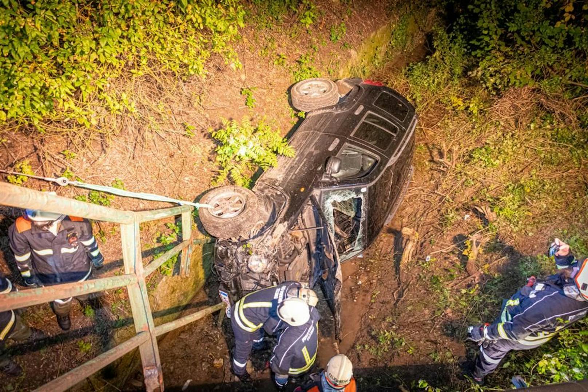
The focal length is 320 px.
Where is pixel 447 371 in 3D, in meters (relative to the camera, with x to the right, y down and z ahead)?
(1.94, 2.22, 4.11)

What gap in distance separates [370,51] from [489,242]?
610 cm

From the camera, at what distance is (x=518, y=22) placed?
6.55 metres

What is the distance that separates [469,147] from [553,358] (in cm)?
429

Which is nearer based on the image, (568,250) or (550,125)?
(568,250)

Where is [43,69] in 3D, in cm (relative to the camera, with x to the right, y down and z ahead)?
(-297, -150, 385)

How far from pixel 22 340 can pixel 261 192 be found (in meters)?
3.45

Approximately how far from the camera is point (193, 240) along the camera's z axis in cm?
470

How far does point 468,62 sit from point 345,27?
3172mm

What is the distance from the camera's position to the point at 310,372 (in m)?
4.51

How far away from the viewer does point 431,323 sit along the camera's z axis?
14.9 ft

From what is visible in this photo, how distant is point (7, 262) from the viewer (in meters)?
4.35

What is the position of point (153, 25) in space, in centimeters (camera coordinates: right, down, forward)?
(-200, -242, 460)

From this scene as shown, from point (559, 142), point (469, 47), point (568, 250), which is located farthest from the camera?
point (469, 47)

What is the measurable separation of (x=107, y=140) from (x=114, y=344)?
287 cm

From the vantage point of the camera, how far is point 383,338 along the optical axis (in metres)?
4.48

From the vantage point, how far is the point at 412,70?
8328 mm

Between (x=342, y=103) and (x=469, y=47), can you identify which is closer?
(x=342, y=103)

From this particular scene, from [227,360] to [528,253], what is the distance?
184 inches

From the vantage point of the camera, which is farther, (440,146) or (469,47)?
(469,47)

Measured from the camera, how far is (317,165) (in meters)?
4.48

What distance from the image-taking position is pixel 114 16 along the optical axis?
4.30 meters

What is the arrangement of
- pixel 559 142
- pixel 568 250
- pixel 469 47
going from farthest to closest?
1. pixel 469 47
2. pixel 559 142
3. pixel 568 250
